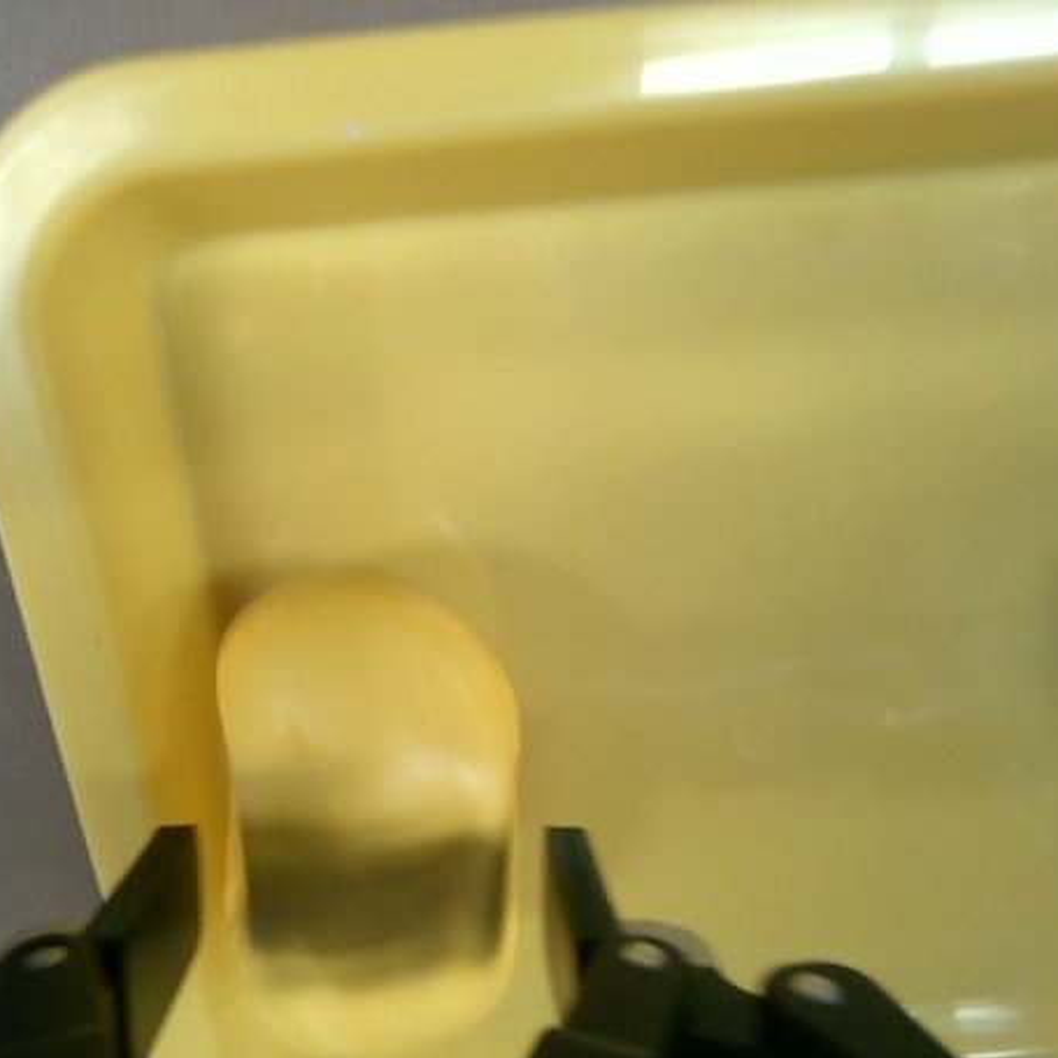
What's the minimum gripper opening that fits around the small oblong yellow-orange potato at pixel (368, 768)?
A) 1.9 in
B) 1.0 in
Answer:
A) 1.9 in
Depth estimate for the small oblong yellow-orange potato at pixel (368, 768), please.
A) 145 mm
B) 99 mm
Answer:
A) 145 mm
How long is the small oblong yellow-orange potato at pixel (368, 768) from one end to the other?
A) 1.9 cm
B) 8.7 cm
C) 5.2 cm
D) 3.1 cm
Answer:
B) 8.7 cm
